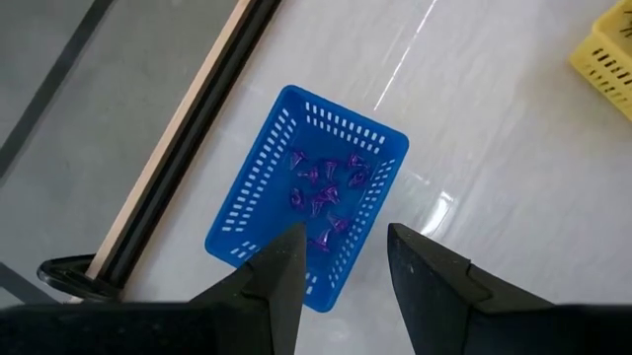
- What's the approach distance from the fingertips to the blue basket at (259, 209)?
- ~181 mm.
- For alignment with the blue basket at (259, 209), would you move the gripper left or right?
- Left.
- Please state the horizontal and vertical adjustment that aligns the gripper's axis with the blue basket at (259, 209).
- Left by 68 mm, down by 75 mm.
